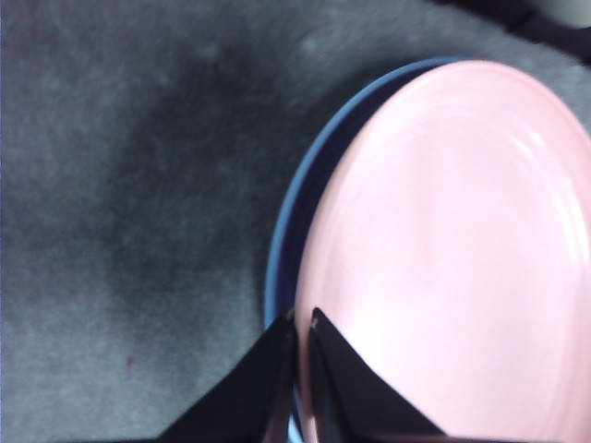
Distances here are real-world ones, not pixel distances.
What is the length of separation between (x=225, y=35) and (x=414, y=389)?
0.159m

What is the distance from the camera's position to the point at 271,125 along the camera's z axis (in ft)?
0.557

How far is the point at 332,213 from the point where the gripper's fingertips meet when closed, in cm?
4.1

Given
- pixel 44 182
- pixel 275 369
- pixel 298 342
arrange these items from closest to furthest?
pixel 275 369 < pixel 298 342 < pixel 44 182

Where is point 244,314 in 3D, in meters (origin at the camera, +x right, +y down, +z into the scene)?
(-0.022, 0.035, 0.161)

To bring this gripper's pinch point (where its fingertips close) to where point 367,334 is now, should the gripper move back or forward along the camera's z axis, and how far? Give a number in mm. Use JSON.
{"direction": "forward", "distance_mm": 39}

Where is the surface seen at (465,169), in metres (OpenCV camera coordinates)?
(0.077, -0.025, 0.199)

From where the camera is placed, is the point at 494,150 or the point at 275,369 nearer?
the point at 275,369

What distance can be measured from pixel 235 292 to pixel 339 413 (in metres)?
0.092

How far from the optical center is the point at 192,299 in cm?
15.3

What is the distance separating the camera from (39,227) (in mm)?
133

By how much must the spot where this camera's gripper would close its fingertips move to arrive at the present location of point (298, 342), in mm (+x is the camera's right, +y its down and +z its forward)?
(-2, 1, -15)

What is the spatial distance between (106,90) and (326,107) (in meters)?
0.086

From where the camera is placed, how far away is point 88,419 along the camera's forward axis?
13.7 cm

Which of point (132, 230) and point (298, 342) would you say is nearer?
point (298, 342)

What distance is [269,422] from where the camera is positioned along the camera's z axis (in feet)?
0.261

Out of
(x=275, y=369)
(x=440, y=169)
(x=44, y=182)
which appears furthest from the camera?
(x=440, y=169)

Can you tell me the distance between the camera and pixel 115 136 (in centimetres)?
14.4

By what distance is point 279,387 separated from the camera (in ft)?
0.284

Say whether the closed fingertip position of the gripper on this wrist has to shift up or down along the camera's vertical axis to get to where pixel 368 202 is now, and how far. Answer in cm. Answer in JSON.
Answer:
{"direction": "up", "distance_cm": 3.8}

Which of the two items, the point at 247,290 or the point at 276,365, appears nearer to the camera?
the point at 276,365

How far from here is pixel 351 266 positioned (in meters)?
0.163

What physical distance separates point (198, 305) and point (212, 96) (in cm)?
7.9

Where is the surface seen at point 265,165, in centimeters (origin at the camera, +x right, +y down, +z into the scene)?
(-1.5, -2.3, 16.8)

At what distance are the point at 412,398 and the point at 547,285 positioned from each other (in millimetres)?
111

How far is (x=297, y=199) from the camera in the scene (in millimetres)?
168

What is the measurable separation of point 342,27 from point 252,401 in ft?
0.539
